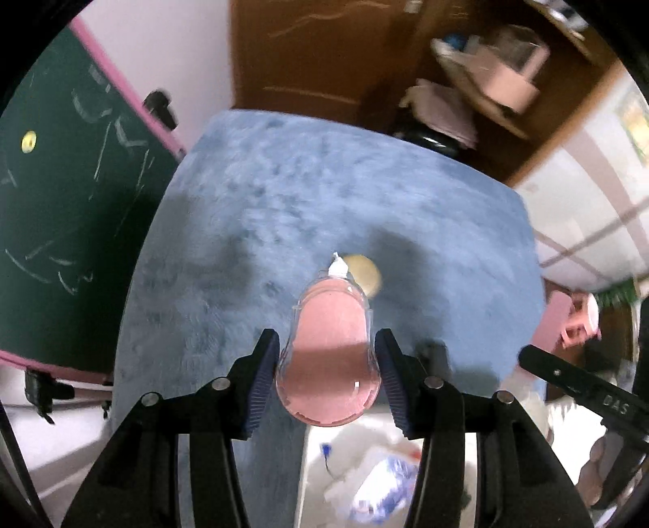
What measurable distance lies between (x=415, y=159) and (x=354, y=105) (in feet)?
3.251

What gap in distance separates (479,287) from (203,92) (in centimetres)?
120.3

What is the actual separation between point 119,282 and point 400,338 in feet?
1.487

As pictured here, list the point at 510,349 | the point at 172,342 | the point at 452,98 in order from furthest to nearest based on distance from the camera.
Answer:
the point at 452,98 > the point at 510,349 > the point at 172,342

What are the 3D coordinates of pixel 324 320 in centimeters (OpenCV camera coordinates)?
(0.0, 1.9, 9.8)

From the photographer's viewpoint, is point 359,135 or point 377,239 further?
point 359,135

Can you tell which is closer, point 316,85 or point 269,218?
point 269,218

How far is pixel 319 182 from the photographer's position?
0.318 meters

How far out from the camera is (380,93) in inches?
38.81

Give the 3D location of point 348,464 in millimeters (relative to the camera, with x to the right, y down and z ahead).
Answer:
(26, 211, 213)

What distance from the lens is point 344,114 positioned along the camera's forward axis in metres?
1.154

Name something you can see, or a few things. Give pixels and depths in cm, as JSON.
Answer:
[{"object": "pink correction-tape dispenser", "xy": [331, 345], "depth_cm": 9.6}, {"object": "blue mat", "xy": [284, 195], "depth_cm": 30.3}, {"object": "tin", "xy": [367, 272], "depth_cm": 27.3}]

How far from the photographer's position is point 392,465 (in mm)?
173

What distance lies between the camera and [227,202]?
0.944ft

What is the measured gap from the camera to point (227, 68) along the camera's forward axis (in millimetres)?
856

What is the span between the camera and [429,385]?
0.242 feet

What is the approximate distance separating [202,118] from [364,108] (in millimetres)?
808

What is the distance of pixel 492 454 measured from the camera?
4.5 cm
